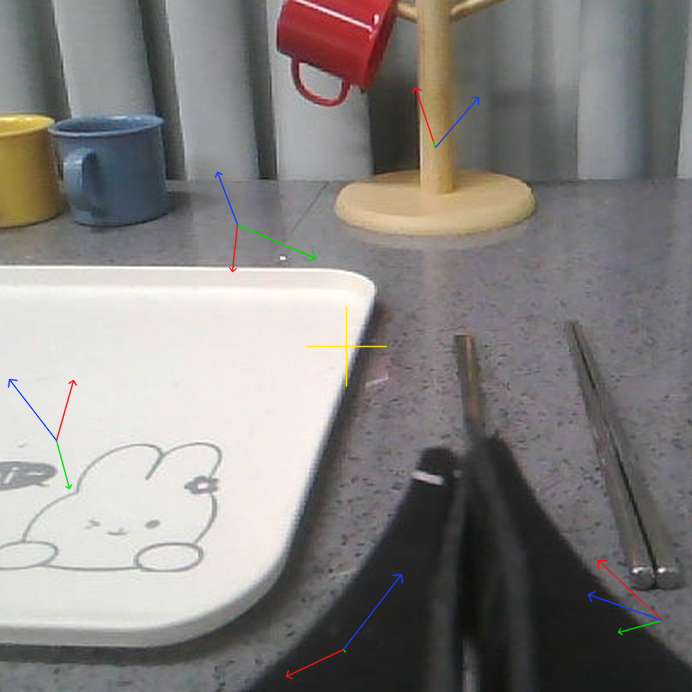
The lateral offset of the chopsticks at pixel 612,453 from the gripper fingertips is 54 millimetres to the right.
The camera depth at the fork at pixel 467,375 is 372 millimetres.
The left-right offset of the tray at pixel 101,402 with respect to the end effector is 151 millimetres to the left.
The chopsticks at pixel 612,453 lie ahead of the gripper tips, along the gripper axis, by 168 millimetres.
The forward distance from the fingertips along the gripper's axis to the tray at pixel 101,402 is 214 millimetres.
